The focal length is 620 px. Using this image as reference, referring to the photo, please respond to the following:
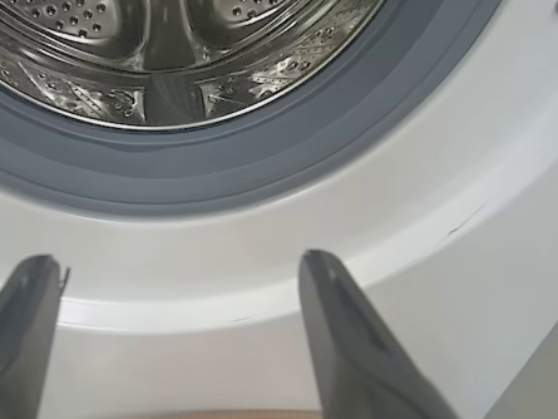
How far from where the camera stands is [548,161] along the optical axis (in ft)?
1.148

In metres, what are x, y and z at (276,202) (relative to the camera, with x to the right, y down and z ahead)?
(-0.002, -0.004, 0.356)

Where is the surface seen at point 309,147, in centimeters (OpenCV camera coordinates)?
(1.5, -3.3, 33.1)

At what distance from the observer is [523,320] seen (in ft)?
1.442

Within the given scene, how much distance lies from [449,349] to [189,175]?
22.7 centimetres

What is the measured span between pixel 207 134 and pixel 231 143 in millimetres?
20

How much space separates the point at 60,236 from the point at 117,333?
0.074 m

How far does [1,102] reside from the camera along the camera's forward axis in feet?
1.030

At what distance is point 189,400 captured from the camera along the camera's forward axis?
0.434m

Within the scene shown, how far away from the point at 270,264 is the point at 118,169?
0.372 ft

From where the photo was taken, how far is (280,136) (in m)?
0.339

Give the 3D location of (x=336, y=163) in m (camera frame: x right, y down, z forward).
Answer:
(0.031, -0.025, 0.343)

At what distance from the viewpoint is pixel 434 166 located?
35.7 centimetres

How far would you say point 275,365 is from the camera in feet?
1.384

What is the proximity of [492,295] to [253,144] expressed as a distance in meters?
0.186

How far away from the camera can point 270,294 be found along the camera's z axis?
394mm

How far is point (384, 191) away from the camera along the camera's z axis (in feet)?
1.191

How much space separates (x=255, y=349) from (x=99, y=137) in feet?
0.559
